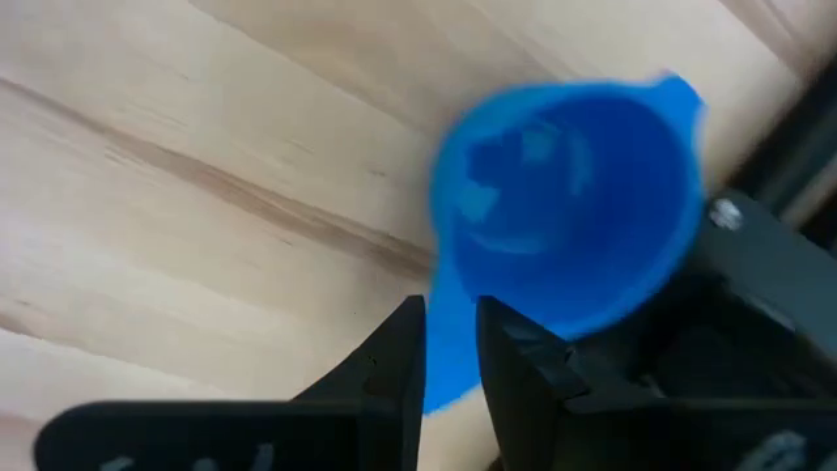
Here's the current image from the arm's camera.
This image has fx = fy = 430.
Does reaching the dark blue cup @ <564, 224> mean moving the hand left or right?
Right.
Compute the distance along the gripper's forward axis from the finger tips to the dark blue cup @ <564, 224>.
6.5cm.
